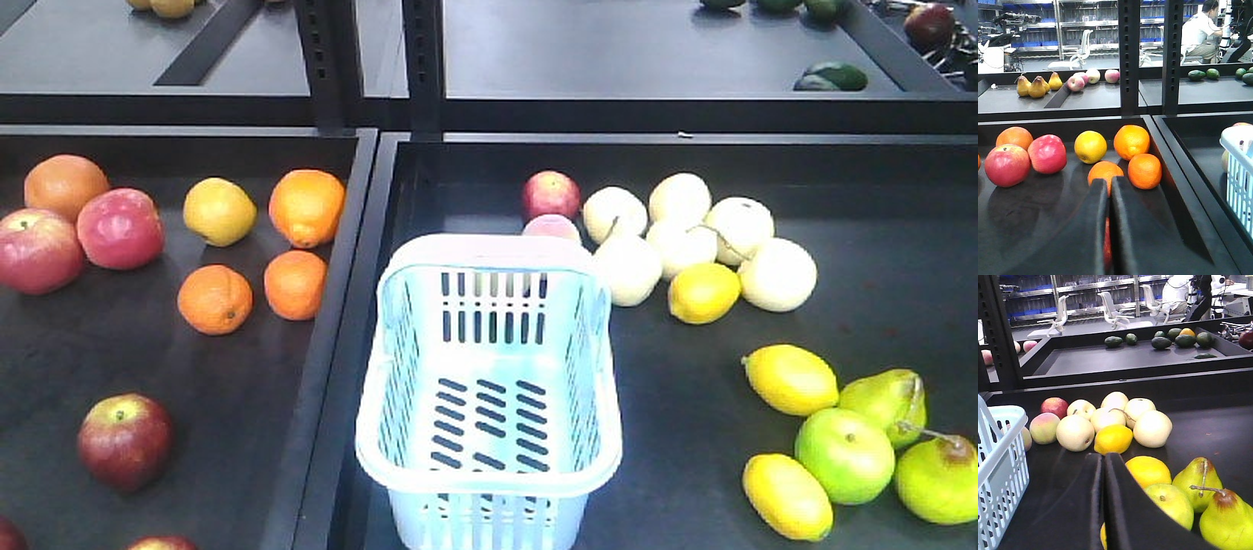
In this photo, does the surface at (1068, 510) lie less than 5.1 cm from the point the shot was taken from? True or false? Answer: False.
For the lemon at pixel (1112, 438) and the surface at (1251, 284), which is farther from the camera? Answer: The surface at (1251, 284).
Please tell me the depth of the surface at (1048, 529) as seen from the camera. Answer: 7 cm.
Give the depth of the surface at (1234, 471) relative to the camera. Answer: 53 cm.
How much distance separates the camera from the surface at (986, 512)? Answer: 38 cm.
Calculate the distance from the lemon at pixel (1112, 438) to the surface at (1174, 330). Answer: 103 cm.
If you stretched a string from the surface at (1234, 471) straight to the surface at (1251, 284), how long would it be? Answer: 268 cm.
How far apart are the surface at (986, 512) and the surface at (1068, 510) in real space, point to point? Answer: 36 cm.
